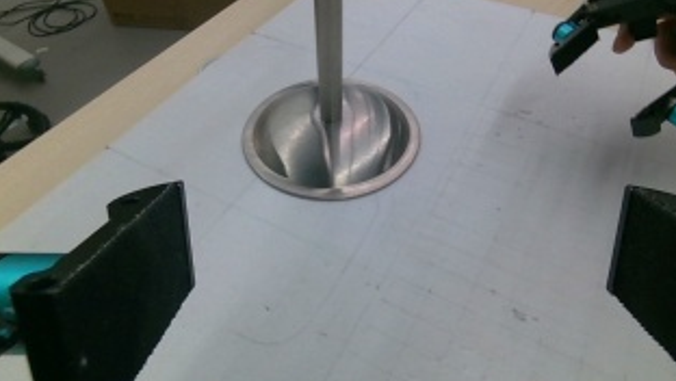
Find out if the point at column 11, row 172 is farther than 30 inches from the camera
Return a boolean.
False
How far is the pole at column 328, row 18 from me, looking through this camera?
Around 12.3 inches
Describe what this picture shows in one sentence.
A shiny metal bowl with an upright metal rod in it sits on a pale, wood-edged table, with black gripper fingers at the left and right edges and another gripper at the upper right.
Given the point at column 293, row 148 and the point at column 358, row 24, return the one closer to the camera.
The point at column 293, row 148
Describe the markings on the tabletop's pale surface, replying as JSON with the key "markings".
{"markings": "faint thin lines and small dark scuffs"}
